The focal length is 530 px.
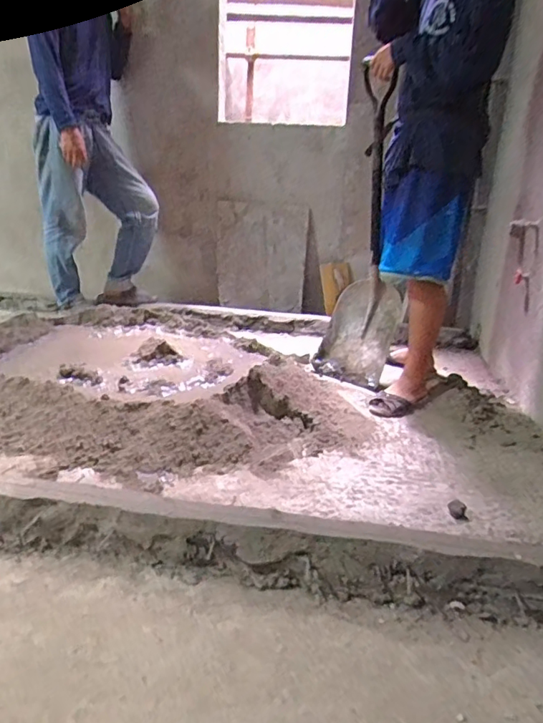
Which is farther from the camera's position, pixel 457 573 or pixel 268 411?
pixel 268 411

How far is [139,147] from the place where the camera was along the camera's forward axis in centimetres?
234.3

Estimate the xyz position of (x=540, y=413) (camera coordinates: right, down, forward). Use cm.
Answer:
(74.1, 14.3, 146.0)

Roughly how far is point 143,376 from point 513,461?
1.035 meters

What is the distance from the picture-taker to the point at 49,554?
956 mm

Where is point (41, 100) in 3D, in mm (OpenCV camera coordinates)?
(-871, -987, 2003)

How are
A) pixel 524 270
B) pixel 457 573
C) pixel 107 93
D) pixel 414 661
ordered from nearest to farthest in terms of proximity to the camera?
pixel 414 661, pixel 457 573, pixel 524 270, pixel 107 93

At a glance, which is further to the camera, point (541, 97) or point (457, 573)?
point (541, 97)

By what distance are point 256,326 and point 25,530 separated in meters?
1.471

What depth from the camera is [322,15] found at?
7.744 feet

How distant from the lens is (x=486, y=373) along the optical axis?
1.973 metres

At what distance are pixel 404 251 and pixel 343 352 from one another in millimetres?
437

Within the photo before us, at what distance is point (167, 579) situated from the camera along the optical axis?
3.010 feet

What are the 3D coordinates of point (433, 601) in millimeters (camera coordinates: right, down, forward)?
(268, 399, 879)

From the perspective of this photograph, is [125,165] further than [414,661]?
Yes

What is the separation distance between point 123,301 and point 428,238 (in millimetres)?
1393

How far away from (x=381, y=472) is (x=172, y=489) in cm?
49.5

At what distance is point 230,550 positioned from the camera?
0.939m

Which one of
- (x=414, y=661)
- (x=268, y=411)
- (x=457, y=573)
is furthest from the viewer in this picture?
(x=268, y=411)

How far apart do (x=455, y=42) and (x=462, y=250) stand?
3.171 feet

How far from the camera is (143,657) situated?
2.531 ft

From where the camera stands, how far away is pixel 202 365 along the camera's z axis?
1706mm

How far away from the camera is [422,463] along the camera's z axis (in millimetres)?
1331
